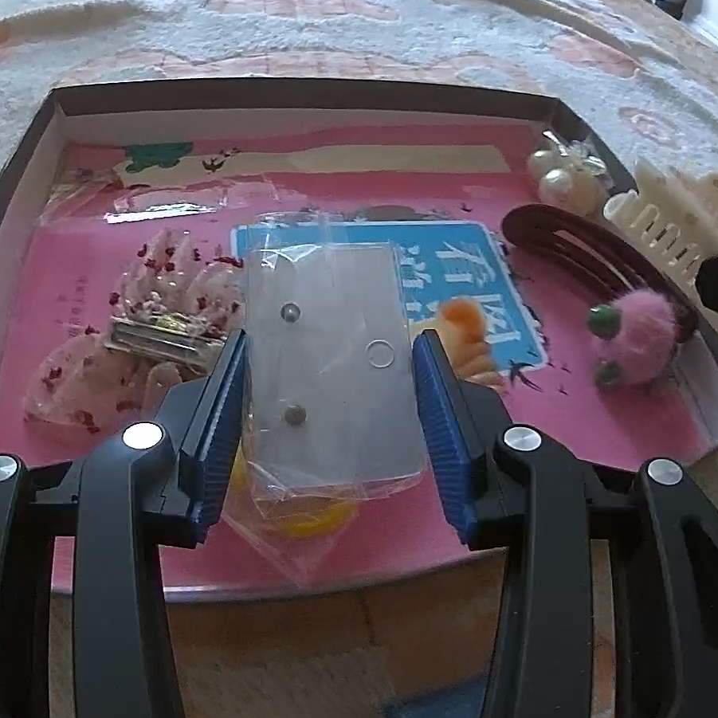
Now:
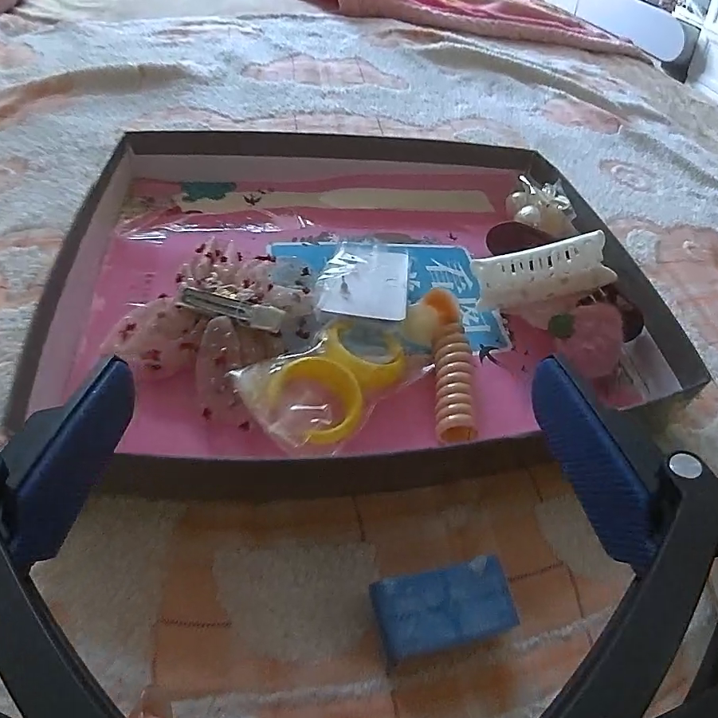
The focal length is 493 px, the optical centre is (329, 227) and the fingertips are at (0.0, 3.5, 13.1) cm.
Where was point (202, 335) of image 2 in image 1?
[143, 391]
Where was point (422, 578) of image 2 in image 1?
[449, 693]
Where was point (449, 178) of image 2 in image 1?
[455, 129]
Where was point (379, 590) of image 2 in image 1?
out of view
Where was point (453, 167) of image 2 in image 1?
[458, 117]
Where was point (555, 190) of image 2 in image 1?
[586, 148]
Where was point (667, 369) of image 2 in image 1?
out of view
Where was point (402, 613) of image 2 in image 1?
out of view
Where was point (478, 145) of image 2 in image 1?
[485, 89]
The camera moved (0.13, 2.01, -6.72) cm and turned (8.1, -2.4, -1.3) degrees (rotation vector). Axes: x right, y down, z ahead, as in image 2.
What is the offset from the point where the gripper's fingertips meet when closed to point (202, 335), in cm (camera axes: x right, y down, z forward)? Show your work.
Same point in image 1: (143, 391)
Lens distortion: significant, but it mostly cancels in the depth
Corrected for the turn = (143, 391) rotated by (-8.1, 2.4, 1.3) degrees = (151, 465)
Disparity in y = 465 - 335 = 130 px
Pixels from centre = 465 - 227 = 238 px
Depth = (focal length * move down - pixels from centre * move ahead) / disparity = (493 * 2.01 - 238 * (-6.72)) / 130 = (990.93 - (-1599.36)) / 130 = 2590.29 / 130 = 19.9 cm
Right of the camera ~ -5.4 cm
Down from the camera ~ 4.6 cm
From the fingertips = (right, down, depth) - fingertips = (-5.4, 4.6, 19.9) - (0.0, 3.5, 13.1) = (-5.4, 1.1, 6.8) cm
Is that point where the fingertips would close? no
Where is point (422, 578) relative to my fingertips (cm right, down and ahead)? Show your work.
Same point in image 1: (449, 693)
Lens distortion: too large to triangulate
Depth ~ 12.2 cm
Right of the camera ~ 2.9 cm
Down from the camera ~ 10.9 cm
From the fingertips = (right, down, depth) - fingertips = (2.9, 10.9, 12.2) - (0.0, 3.5, 13.1) = (2.9, 7.4, -0.9) cm
Is that point where the fingertips would close? no
